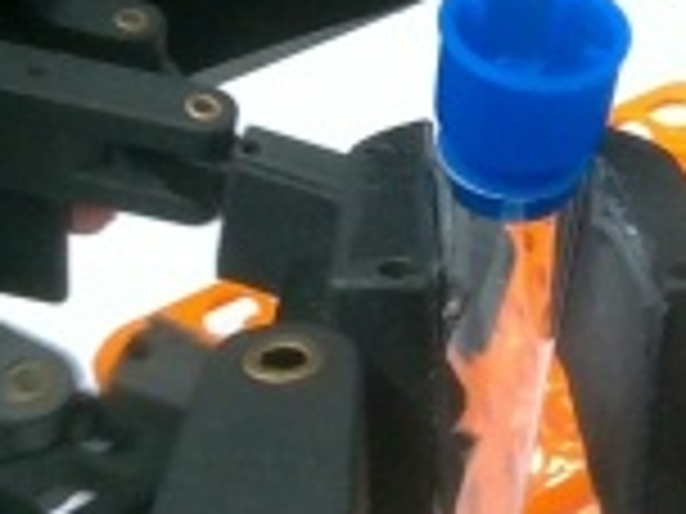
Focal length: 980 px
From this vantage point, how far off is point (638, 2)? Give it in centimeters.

50.3 centimeters.

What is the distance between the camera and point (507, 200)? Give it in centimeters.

Its depth is about 7.4 centimeters.

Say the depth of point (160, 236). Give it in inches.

The camera is 16.6 inches from point (160, 236).

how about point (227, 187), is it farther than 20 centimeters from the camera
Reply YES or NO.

NO

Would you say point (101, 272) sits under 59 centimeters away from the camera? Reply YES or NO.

YES

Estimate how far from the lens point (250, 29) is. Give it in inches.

Point (250, 29) sits about 49.1 inches away.

